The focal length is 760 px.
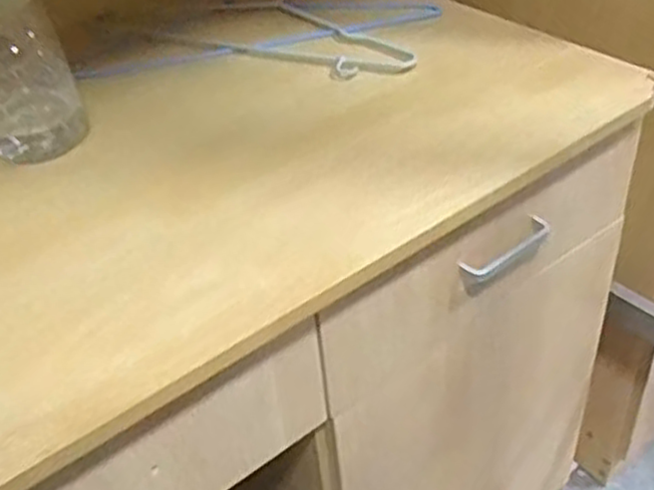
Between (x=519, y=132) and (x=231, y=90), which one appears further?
(x=231, y=90)

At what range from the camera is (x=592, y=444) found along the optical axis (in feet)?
3.828

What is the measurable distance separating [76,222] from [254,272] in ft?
0.543

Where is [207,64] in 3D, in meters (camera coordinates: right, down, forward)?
(-0.125, -0.190, 0.793)

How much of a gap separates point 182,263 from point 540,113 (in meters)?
0.339

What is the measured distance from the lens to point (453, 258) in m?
0.637

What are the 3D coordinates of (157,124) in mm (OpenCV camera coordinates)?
(-157, -111, 699)

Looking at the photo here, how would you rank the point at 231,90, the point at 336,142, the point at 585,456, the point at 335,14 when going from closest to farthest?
1. the point at 336,142
2. the point at 231,90
3. the point at 335,14
4. the point at 585,456

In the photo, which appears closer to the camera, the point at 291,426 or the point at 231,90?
the point at 291,426

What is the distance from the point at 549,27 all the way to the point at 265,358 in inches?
22.07

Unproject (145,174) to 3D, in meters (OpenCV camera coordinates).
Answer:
(-0.153, -0.059, 0.637)

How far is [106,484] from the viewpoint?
1.649ft

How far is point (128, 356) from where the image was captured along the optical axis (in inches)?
18.89

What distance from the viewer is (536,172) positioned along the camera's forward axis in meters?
0.623

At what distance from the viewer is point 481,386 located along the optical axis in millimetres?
776

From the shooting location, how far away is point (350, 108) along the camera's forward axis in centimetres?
70.3

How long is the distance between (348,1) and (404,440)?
49.5 centimetres

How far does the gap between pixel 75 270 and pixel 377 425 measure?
1.014 feet

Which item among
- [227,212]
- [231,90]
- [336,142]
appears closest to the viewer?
[227,212]

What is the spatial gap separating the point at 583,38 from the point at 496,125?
27.8cm

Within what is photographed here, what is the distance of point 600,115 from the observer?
2.145 ft

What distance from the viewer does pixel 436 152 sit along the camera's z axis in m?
0.636

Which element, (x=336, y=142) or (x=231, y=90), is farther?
(x=231, y=90)
